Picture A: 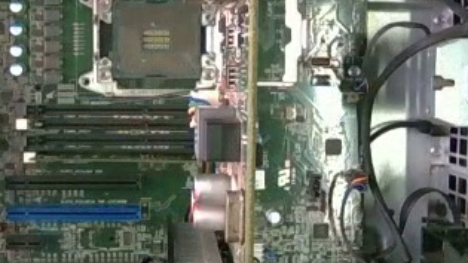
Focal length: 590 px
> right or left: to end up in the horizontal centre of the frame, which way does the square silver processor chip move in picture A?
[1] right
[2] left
[1]
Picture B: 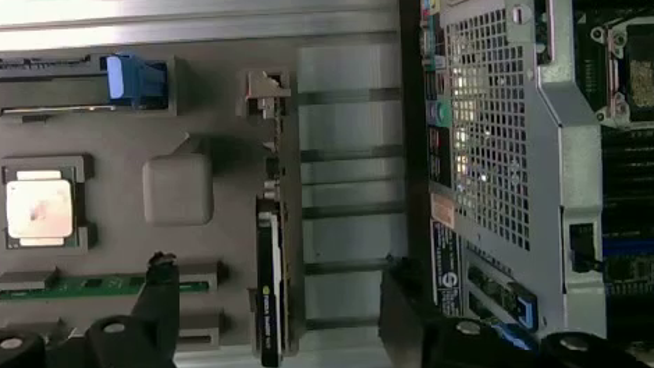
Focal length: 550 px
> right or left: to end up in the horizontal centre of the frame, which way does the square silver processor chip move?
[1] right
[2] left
[1]
